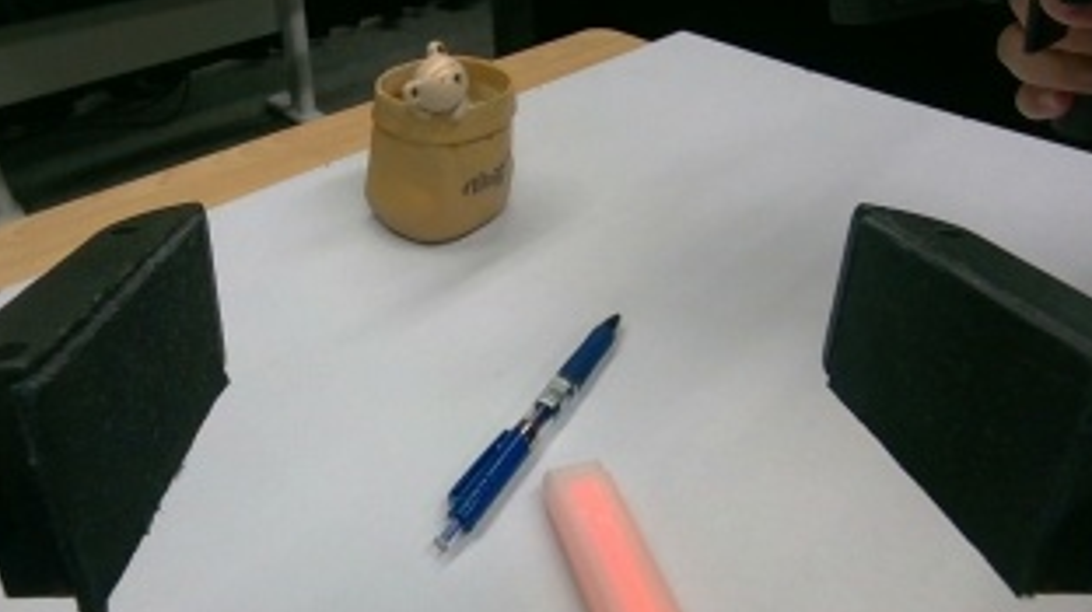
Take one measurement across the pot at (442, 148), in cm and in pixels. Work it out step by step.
Real span ≈ 7.5 cm
Edge pixels: (370, 145), (510, 151)
Apparent span = √((510 − 370)² + (151 − 145)²) = 140 px
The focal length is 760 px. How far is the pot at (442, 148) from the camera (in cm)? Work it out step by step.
Depth = focal length × real span ÷ apparent span = 760 × 7.5 ÷ 140 = 40.7 cm
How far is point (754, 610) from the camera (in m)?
0.252
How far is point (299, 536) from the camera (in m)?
0.273
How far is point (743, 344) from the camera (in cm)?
35.9
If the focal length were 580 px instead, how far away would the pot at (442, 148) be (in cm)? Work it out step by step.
Depth = focal length × real span ÷ apparent span = 580 × 7.5 ÷ 140 = 31.1 cm
